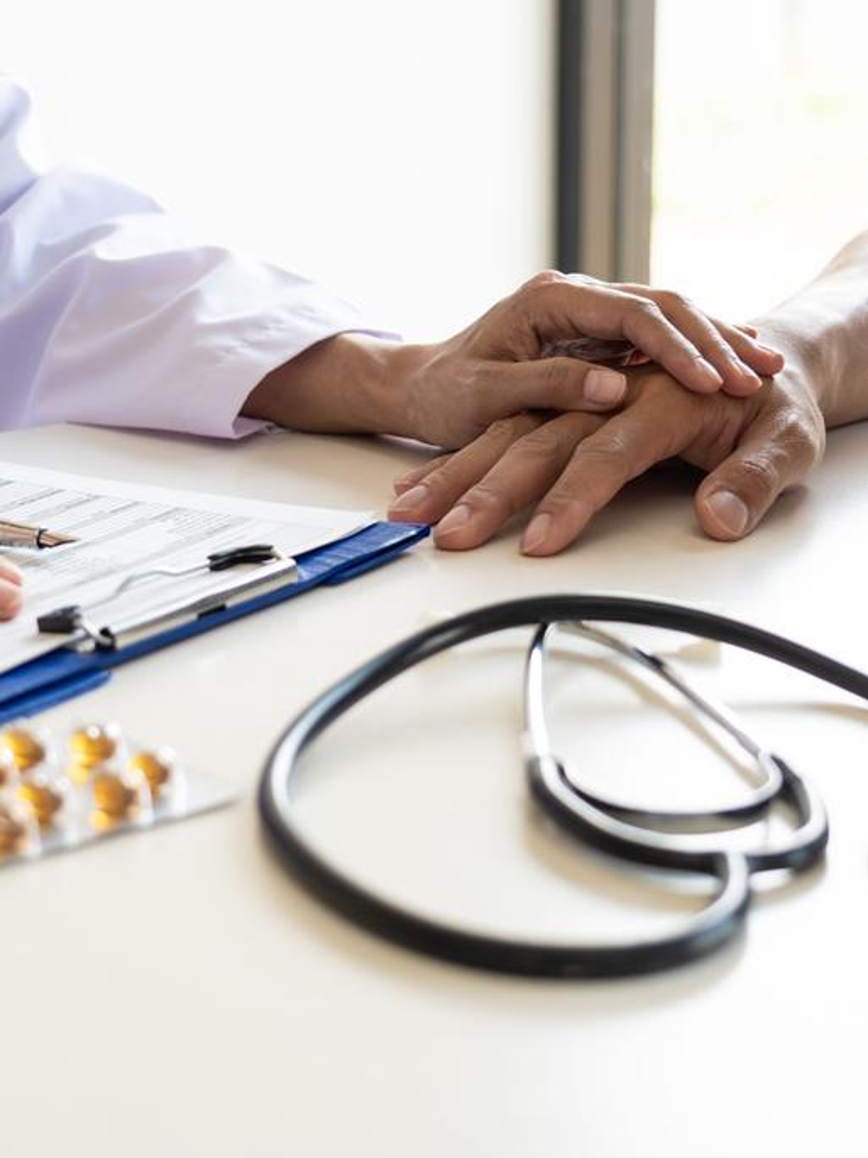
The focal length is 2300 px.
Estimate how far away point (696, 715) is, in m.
0.922
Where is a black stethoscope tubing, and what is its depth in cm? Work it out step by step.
Location: (554, 803)
Opposite edges: (264, 818), (813, 793)
Size in the image = √((813 - 264)² + (818 - 793)²) = 550 px
True size ≈ 19.5 cm
Depth = focal length · true size / size in the image = 2300 · 19.5 / 550 = 81.5 cm
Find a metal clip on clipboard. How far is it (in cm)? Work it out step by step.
Location: (168, 608)
Opposite edges: (43, 632), (293, 561)
Size in the image = √((293 - 43)² + (632 - 561)²) = 260 px
True size ≈ 11.2 cm
Depth = focal length · true size / size in the image = 2300 · 11.2 / 260 = 99.1 cm
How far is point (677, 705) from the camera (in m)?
0.930
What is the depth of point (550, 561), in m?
1.098
